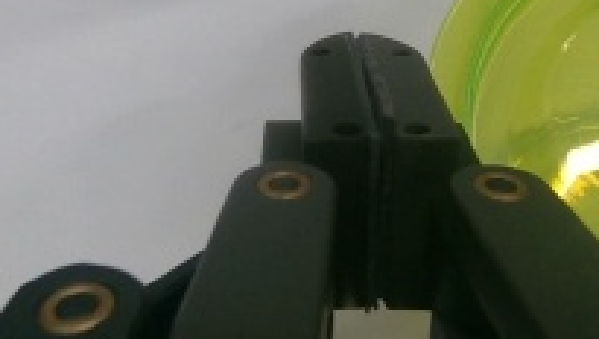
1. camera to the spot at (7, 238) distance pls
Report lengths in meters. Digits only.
0.154
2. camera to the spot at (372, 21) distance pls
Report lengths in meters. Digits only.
0.174
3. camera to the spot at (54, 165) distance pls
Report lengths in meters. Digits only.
0.160
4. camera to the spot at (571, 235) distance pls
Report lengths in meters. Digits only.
0.070
